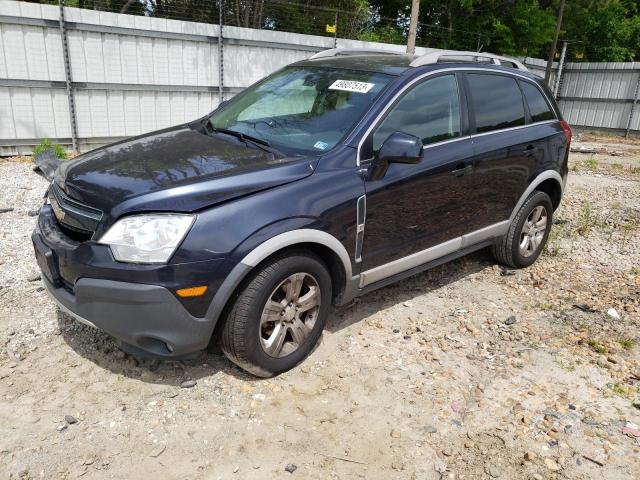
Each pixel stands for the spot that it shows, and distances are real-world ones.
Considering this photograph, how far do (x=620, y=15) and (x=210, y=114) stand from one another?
25.8 meters

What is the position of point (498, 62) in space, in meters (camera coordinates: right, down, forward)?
(1.57, -1.57, 4.76)

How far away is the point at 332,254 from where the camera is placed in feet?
10.9

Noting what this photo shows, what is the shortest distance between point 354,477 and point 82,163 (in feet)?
8.00

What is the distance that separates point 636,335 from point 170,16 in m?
11.7

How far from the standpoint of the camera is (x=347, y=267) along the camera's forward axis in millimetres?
3412

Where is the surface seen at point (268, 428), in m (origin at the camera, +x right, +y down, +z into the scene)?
(-0.28, 1.01, 2.89)

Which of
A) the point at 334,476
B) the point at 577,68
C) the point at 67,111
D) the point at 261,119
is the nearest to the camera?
the point at 334,476

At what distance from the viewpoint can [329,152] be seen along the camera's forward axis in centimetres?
332

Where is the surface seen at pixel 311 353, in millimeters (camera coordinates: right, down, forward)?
(-56, 752, 3574)

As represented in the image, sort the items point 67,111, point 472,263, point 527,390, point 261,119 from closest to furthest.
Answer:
point 527,390, point 261,119, point 472,263, point 67,111

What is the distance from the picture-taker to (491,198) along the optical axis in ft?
14.6

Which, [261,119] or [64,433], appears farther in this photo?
[261,119]

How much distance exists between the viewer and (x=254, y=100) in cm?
425

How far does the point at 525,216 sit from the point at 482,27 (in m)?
18.3

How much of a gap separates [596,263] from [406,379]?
10.6 ft

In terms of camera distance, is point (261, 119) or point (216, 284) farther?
point (261, 119)

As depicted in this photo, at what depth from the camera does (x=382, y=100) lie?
354cm

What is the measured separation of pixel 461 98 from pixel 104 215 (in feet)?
9.08

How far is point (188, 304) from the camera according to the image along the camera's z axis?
9.06 ft

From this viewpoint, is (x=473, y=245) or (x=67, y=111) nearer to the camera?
(x=473, y=245)

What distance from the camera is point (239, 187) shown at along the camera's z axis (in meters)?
2.90

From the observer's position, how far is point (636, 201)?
8.16 meters
